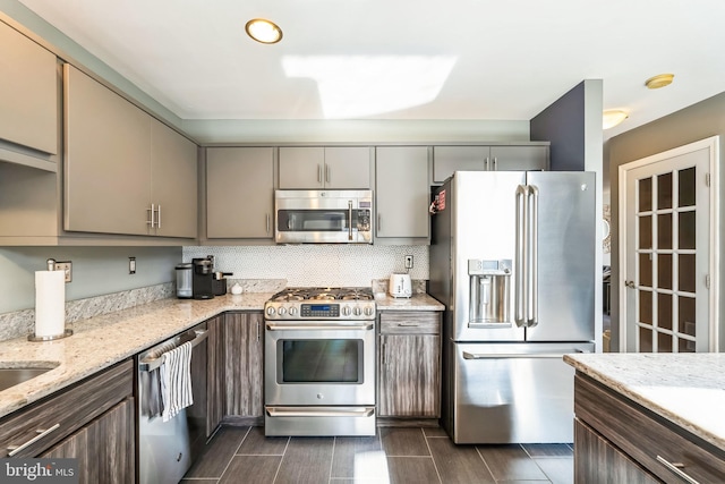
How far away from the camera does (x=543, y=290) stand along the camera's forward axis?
2.08 m

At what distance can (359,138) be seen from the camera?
9.47 feet

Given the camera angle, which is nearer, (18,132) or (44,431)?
(44,431)

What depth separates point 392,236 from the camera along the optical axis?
269 cm

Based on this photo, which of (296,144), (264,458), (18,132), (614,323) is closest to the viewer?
(18,132)

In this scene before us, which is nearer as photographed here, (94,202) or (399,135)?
(94,202)

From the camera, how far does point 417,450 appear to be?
2105mm

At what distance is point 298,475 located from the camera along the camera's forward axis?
1872 mm

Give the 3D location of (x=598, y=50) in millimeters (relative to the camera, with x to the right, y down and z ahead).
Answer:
(1407, -1140, 1882)

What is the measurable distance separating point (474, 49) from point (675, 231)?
2.53m

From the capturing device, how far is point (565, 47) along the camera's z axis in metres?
1.85

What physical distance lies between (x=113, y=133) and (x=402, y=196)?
6.41 feet

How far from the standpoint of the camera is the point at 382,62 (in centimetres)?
200

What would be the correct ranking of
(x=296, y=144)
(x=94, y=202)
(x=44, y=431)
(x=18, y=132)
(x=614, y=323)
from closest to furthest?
(x=44, y=431) → (x=18, y=132) → (x=94, y=202) → (x=296, y=144) → (x=614, y=323)

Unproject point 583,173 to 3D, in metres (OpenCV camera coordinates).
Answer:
(1.47, -0.45, 2.10)

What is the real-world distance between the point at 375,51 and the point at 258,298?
6.57 ft

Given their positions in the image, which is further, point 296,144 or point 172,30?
point 296,144

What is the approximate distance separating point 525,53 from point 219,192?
2.42 meters

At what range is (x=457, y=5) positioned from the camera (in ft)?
4.98

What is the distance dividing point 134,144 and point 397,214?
6.12ft

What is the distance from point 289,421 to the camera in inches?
86.7

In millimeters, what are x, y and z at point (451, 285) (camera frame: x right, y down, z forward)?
(613, 297, 2178)

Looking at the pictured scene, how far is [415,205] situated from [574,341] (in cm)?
149
